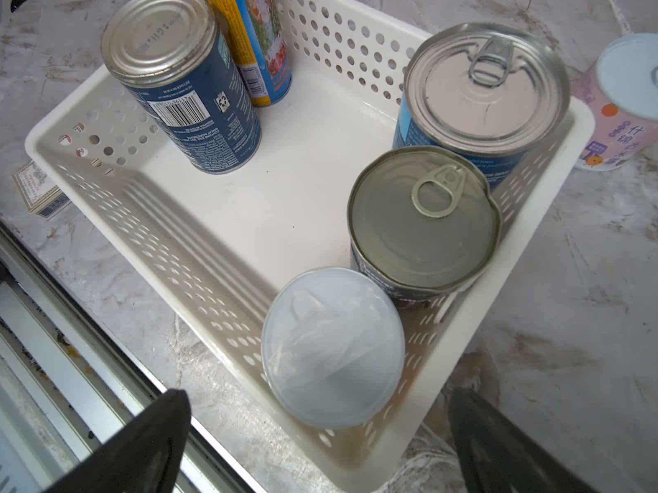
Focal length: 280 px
Distance the end effector must still advance to come level with the pink-labelled can seen at column 649, row 84, in inches? Tell me briefly.
It's 6.6 in.
Lateral offset direction of the pink-labelled can seen at column 649, row 84 relative to the TCP: left or right? Tell me briefly.
Confirmed: right.
Tell me the sideways distance I'd have to cover to line up with the pale-lidded cylindrical can seen at column 166, row 55. Measure in inches. Tell me briefly.
Looks like 4.2 in to the left.
how far in front of the tool tip is the pale-lidded cylindrical can seen at column 166, row 55, along the approach
Measure in inches. Tell me briefly.
Looks like 6.3 in.
